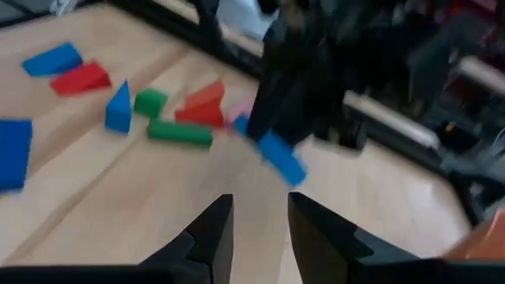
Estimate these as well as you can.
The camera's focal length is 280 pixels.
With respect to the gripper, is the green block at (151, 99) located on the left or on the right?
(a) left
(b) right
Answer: a
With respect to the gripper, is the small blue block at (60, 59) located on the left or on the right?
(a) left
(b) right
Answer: a
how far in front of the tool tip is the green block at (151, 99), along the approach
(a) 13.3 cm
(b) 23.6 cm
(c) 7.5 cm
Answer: b
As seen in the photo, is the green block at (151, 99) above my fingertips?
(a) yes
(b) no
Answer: a
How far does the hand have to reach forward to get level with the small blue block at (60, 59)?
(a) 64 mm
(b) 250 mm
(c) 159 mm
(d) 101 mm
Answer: b
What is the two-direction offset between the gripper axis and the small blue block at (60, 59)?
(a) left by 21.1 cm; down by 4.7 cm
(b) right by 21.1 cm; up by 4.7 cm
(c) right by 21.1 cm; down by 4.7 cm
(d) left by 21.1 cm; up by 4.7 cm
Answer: d
